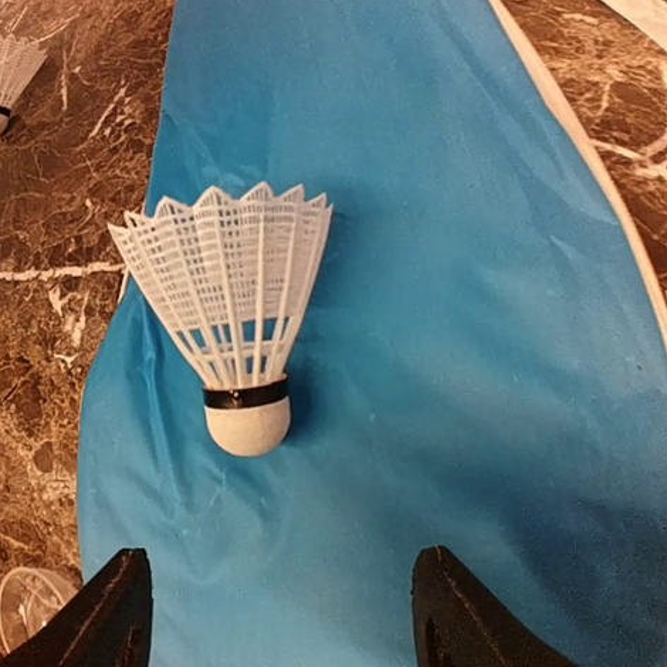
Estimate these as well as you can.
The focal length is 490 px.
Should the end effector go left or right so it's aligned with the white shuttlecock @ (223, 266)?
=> Left!
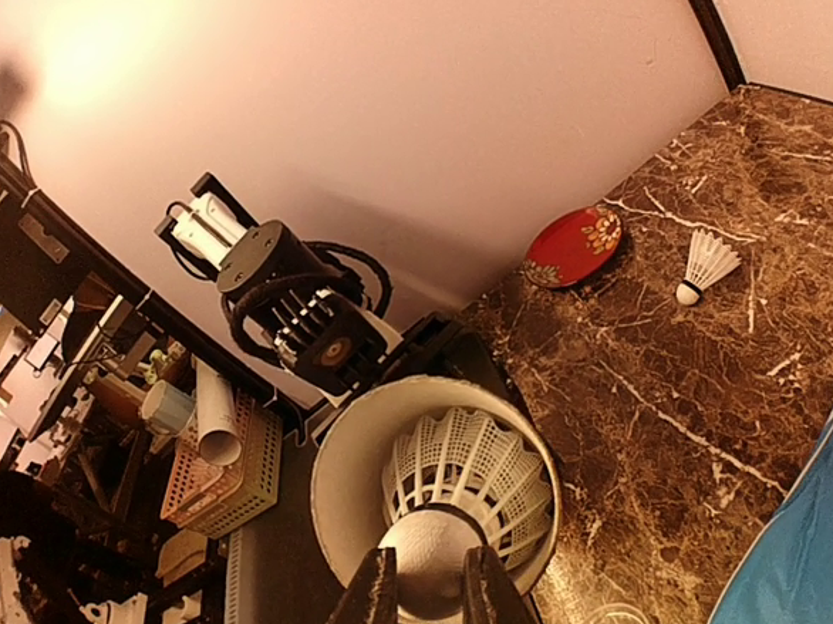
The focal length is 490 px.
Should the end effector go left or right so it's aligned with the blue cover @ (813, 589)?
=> Right!
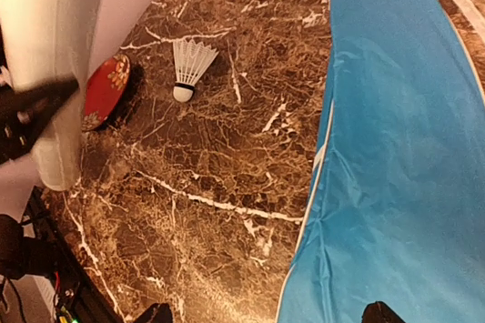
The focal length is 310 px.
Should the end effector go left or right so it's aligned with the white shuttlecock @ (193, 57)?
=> Left!
